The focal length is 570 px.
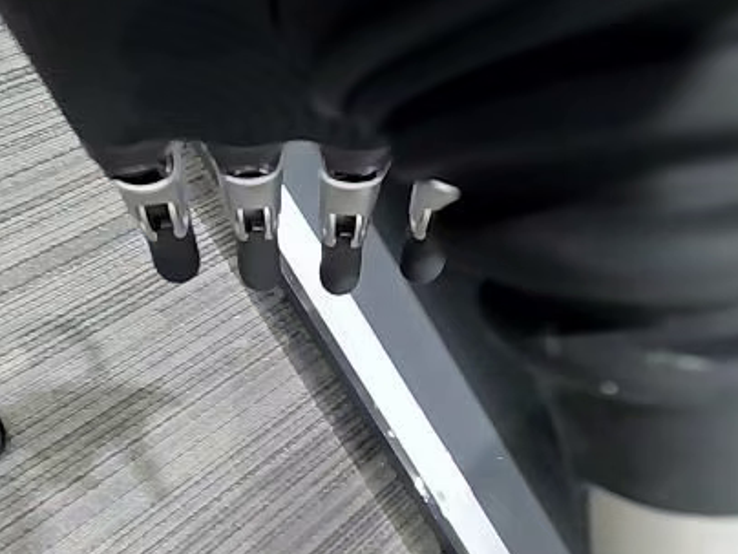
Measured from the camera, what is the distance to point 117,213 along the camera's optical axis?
0.608m

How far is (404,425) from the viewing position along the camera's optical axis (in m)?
0.541

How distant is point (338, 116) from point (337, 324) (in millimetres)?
457

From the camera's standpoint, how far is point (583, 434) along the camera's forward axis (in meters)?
0.061

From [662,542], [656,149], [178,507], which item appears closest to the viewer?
[656,149]

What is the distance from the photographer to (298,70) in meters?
0.075

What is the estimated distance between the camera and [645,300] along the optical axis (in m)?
0.057

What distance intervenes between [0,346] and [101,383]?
0.320ft

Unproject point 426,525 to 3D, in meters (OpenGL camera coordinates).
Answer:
(0.074, -0.312, -0.689)

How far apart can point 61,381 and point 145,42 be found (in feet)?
1.846

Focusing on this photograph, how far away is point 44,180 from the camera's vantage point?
0.584m

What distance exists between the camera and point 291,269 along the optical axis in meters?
0.533

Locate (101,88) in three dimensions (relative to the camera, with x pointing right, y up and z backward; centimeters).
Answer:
(-3.7, 2.6, -8.0)

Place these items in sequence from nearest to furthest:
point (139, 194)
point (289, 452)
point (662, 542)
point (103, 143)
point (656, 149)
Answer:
point (656, 149), point (662, 542), point (103, 143), point (139, 194), point (289, 452)

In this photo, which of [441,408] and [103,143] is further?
[441,408]

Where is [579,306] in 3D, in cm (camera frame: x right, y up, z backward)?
(2.2, -0.3, -6.2)

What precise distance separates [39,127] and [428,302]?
0.442m

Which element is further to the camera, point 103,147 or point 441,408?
point 441,408

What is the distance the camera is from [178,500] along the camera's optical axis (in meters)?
0.563

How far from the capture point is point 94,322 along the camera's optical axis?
0.570 meters

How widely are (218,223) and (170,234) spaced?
1.691 feet

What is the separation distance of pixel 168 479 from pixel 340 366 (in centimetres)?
22.2

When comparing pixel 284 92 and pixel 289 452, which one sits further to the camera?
pixel 289 452
